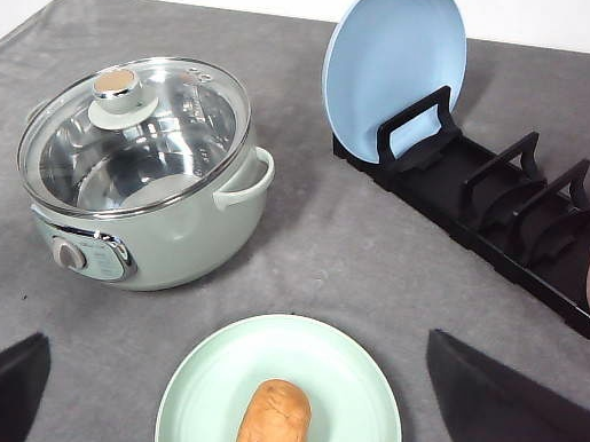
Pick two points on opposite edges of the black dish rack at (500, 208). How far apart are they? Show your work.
True size ≈ 13.0 cm
Edges: (460, 243), (537, 137)
Size in pixels = √((537 - 460)² + (243 - 137)²) = 131 px
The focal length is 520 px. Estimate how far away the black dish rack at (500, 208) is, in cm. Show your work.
Distance from the camera = focal length · true size / size in pixels = 520 · 13.0 / 131 = 51.6 cm
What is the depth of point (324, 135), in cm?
68.1
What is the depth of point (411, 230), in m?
0.56
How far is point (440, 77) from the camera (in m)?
0.61
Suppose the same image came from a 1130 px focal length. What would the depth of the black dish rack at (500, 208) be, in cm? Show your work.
Distance from the camera = focal length · true size / size in pixels = 1130 · 13.0 / 131 = 112.1 cm
